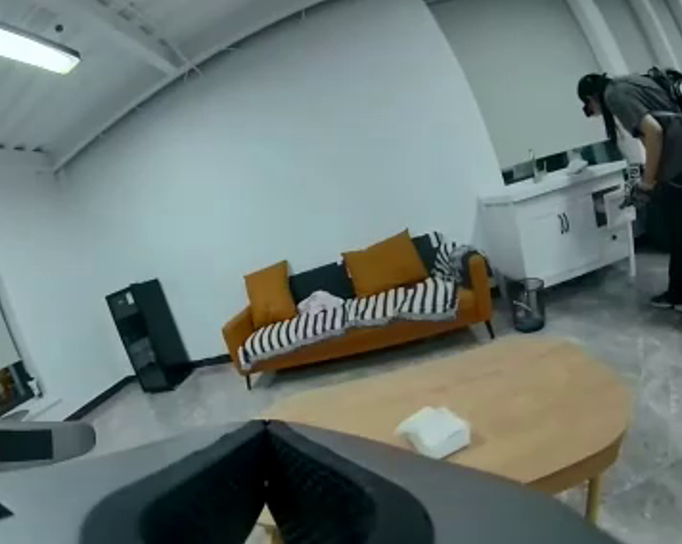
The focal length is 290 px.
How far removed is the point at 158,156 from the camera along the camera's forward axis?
2.228 meters

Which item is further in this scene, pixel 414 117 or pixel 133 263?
pixel 133 263

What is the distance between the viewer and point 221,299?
96.73 inches

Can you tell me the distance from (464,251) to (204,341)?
235.3 centimetres

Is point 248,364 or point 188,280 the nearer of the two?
point 248,364

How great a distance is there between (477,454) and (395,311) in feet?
3.955

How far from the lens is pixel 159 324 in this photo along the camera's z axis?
7.537 ft

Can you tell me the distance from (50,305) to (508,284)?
157.69 inches

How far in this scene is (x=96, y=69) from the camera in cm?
155.4

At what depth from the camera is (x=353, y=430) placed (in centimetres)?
69.4

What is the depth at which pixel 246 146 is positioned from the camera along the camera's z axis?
2.206m

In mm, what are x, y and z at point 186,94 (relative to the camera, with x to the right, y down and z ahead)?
(-1297, -1629, 2127)

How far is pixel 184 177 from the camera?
2.260 m

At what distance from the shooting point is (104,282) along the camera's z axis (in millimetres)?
2447

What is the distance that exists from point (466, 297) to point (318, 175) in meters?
1.384

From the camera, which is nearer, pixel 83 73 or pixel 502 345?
pixel 502 345

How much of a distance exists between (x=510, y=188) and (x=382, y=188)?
935 mm

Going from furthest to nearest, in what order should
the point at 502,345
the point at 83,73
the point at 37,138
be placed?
1. the point at 37,138
2. the point at 83,73
3. the point at 502,345

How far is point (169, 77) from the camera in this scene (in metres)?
1.959

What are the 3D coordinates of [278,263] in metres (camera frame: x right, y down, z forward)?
(-0.500, -0.071, 2.316)

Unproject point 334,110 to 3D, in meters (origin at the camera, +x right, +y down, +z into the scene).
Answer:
(-0.010, -1.267, 2.145)

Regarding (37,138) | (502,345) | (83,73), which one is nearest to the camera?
(502,345)

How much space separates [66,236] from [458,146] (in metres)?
3.856
